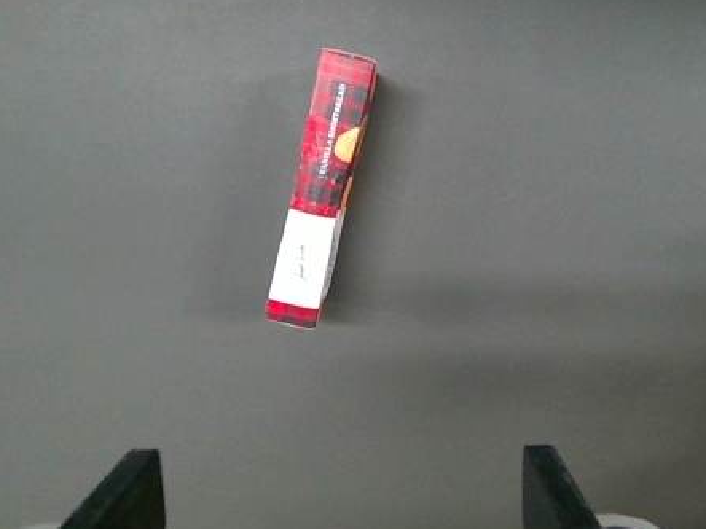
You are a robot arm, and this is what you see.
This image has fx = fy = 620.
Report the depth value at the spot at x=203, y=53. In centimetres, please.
52.2cm
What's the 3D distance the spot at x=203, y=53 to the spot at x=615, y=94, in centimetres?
35.4cm
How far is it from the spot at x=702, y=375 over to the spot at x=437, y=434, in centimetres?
25.6cm
